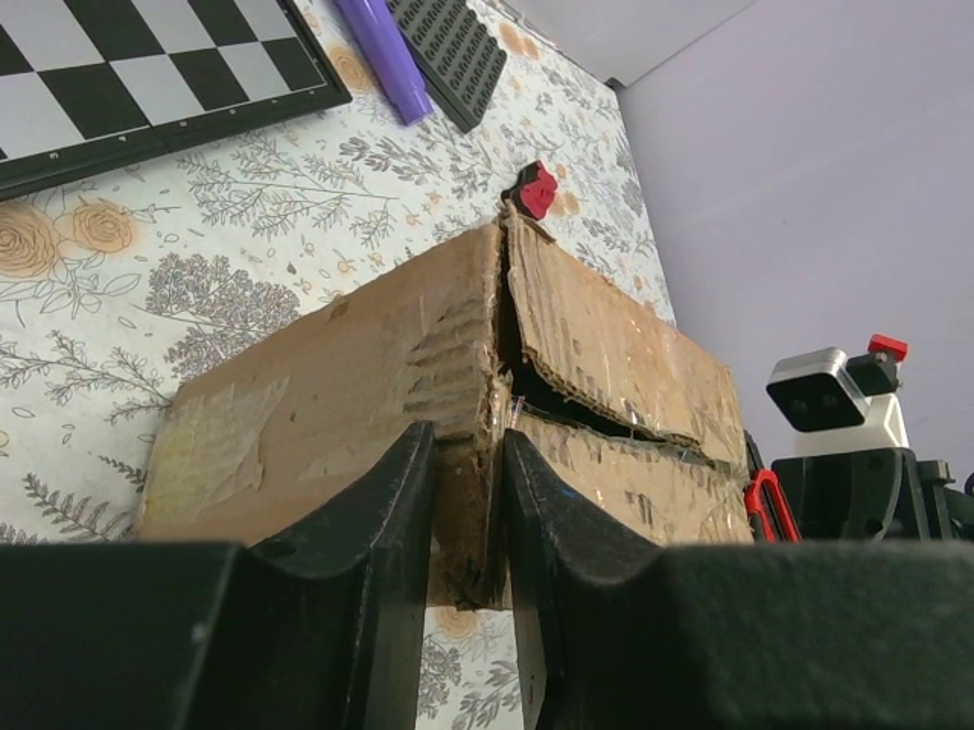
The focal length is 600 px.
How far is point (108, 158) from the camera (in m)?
0.292
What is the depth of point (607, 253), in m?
0.710
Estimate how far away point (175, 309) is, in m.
0.316
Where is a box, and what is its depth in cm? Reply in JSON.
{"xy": [492, 318], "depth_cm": 15.1}
